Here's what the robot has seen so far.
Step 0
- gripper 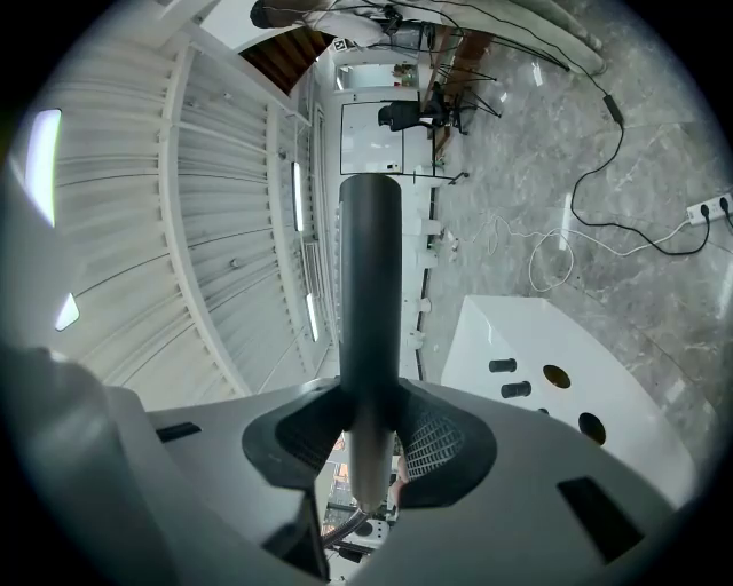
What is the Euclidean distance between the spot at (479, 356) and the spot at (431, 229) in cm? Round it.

290 cm

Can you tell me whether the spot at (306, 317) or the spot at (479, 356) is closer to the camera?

The spot at (479, 356)

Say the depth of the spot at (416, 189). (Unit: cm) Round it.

329 cm

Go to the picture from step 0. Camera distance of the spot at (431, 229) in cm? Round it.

310 cm

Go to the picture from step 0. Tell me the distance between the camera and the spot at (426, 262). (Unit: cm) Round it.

329 cm

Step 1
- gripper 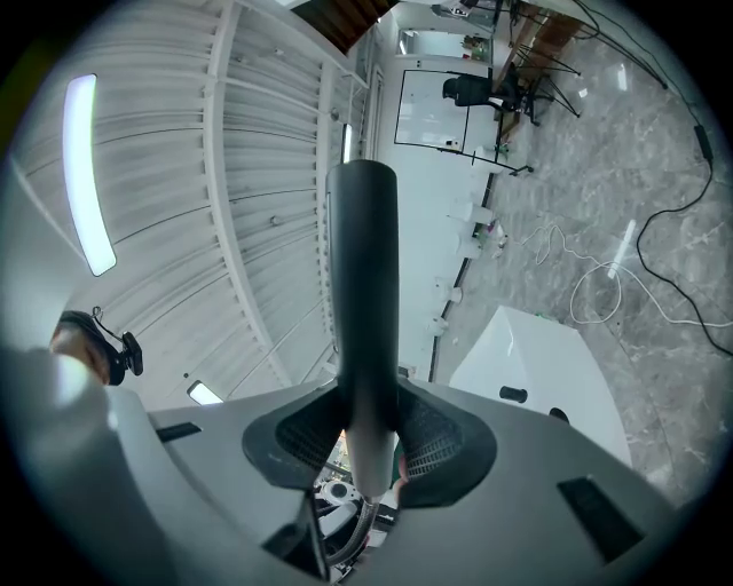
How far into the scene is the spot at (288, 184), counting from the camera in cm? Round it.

192 cm

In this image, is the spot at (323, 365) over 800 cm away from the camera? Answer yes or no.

No

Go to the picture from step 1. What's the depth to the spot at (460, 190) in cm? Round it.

290 cm

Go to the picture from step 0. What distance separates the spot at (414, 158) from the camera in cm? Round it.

292 cm

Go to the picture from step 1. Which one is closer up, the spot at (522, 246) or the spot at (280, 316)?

The spot at (522, 246)

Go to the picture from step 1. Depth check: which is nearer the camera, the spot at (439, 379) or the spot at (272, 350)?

The spot at (272, 350)

